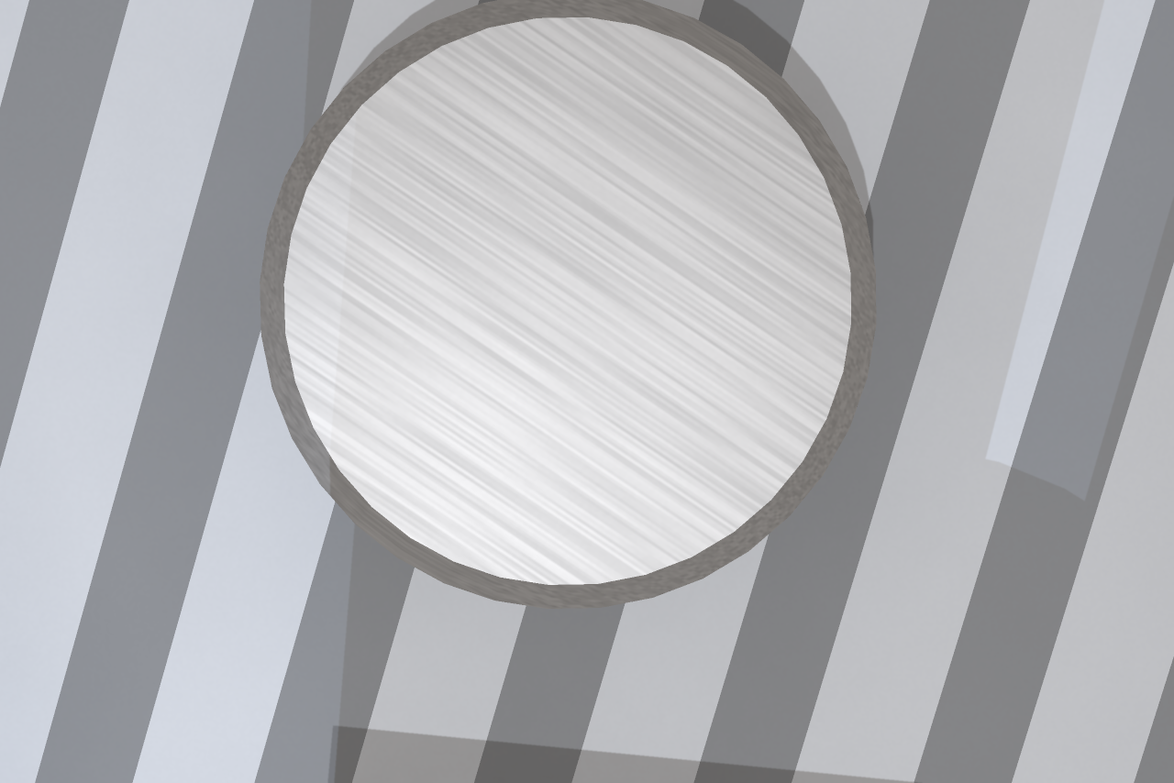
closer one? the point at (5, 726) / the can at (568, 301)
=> The can at (568, 301) is closer.
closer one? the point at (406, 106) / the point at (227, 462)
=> The point at (406, 106) is closer.
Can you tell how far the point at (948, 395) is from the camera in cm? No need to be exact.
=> Maybe 29 cm.
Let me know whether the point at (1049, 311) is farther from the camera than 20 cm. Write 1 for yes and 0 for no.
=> 1
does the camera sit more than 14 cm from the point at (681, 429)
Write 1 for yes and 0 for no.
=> 1
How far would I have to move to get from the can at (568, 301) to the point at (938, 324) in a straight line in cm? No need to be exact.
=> 7 cm
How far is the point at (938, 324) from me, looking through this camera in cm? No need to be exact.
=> About 29 cm.
